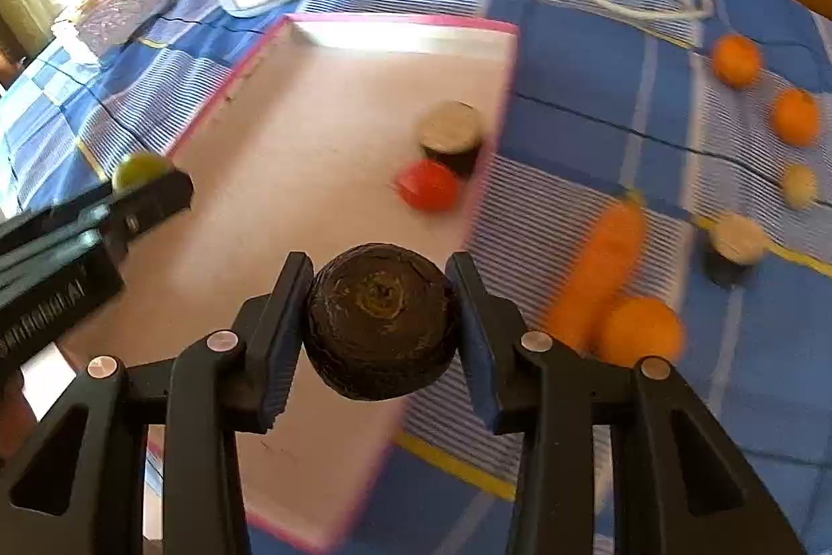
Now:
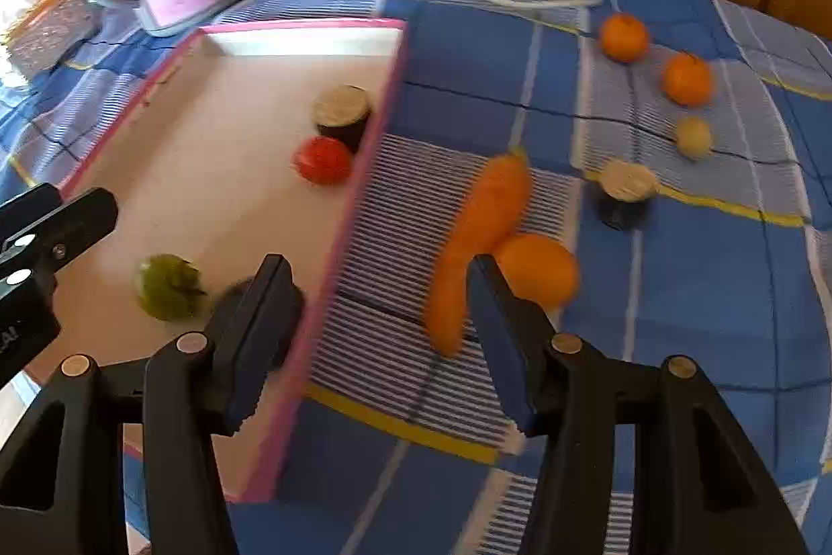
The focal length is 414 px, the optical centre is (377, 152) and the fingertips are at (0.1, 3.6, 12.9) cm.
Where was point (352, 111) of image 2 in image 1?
[462, 134]
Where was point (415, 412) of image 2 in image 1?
[503, 466]
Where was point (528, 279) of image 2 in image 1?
[635, 338]
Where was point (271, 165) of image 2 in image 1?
[368, 182]
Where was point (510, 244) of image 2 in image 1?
[621, 299]
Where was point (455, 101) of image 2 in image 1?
[567, 120]
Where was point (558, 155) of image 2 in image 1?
[668, 194]
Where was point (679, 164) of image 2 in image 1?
[783, 214]
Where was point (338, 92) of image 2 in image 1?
[446, 109]
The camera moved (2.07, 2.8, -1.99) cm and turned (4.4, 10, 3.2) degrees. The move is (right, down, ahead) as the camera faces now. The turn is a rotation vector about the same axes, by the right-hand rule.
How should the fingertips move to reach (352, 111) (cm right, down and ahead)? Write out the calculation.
Match in image 1: (462, 134)
Lens distortion: small
Corrected for the turn = (462, 134) rotated by (-4.4, -10, -3.2) degrees = (388, 163)
Parallax in y = 163 - 111 = 52 px
Pixels from centre = 163 - 152 = 11 px
Depth = (focal length * move down - pixels from centre * move ahead) / parallax = (414 * 2.8 - 11 * (-1.99)) / 52 = (1159.2 - (-21.89)) / 52 = 1181.09 / 52 = 22.7 cm
Right of the camera = (x - centre x) * depth / focal length = (352 - 377) * 22.7 / 414 = -1.4 cm
Down from the camera = (y - centre y) * depth / focal length = (111 - 152) * 22.7 / 414 = -2.2 cm
Offset = (right, down, depth) - fingertips = (-1.4, -2.2, 22.7) - (0.1, 3.6, 12.9) = (-1.5, -5.8, 9.8) cm
Between the fingers? no
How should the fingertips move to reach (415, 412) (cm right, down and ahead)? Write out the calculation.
Match in image 1: (503, 466)
Lens distortion: too large to triangulate
Depth by eye: about 13.9 cm
Right of the camera: about 1.5 cm
Down from the camera: about 10.2 cm
Offset = (right, down, depth) - fingertips = (1.5, 10.2, 13.9) - (0.1, 3.6, 12.9) = (1.4, 6.6, 1.0) cm
Between the fingers? no
